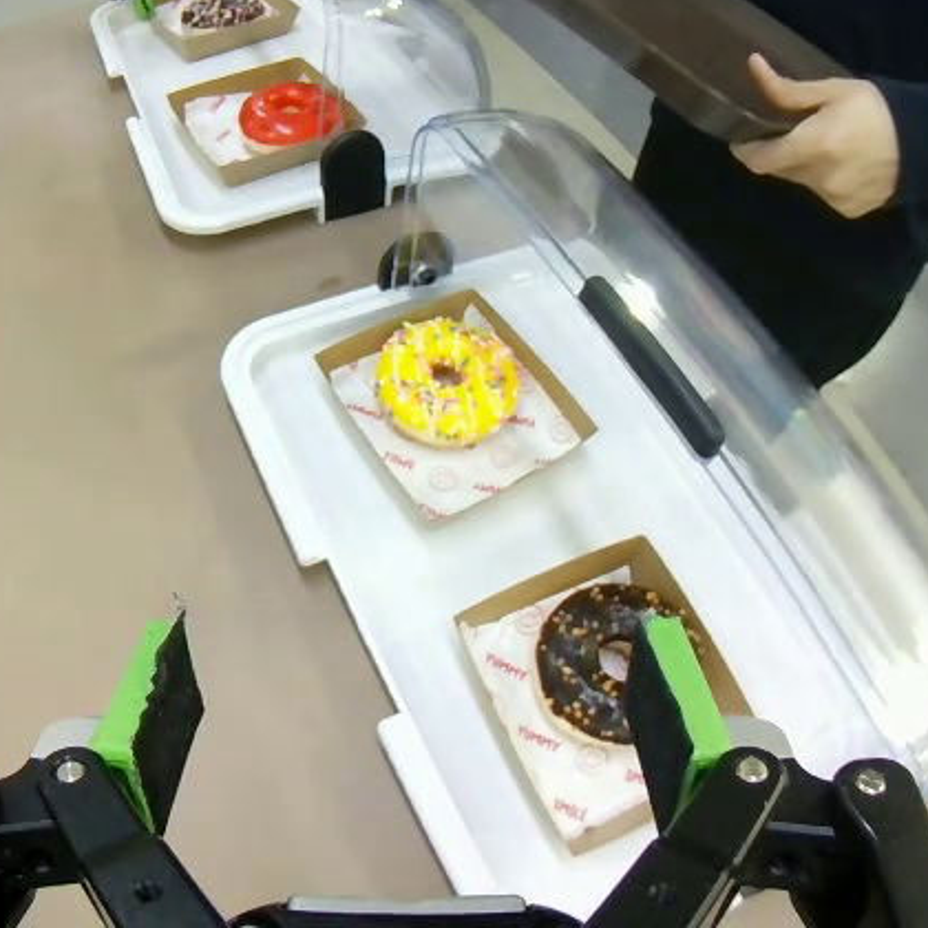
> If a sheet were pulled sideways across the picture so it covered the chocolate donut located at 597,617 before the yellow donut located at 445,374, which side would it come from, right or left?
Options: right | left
right
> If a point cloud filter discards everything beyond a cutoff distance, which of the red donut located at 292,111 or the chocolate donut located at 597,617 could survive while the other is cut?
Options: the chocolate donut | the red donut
the chocolate donut
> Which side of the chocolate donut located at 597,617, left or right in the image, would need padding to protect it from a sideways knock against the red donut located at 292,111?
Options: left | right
left
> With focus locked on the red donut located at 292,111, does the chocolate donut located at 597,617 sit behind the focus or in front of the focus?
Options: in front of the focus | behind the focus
in front of the focus
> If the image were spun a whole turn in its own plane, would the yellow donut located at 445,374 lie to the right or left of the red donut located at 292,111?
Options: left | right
right
